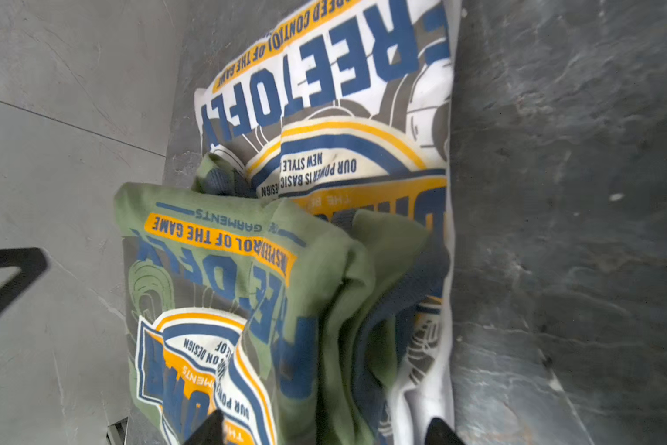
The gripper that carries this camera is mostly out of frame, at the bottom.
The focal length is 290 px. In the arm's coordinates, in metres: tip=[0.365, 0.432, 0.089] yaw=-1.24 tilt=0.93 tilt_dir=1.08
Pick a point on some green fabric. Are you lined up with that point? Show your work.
Green fabric: pixel (306, 317)
Going straight down, the gripper lands at: (357, 414)
Error right in the image ≈ 0.000 m
Error up in the image ≈ 0.034 m
Image right, in the arm's axes = (cos(yaw), sin(yaw)) = (cos(-1.24), sin(-1.24)) = (0.325, -0.946)
Image up, in the arm's axes = (-sin(yaw), cos(yaw)) = (0.946, 0.325)
Move = error right × image right + error up × image up = 0.000 × (0.325, -0.946) + 0.034 × (0.946, 0.325) = (0.032, 0.011) m
New position = tip + move = (0.365, 0.432) + (0.032, 0.011) = (0.397, 0.443) m
Distance to move = √(0.032² + 0.011²) = 0.034 m
Lined up (within 0.02 m)? 0.034 ≥ 0.02, so no
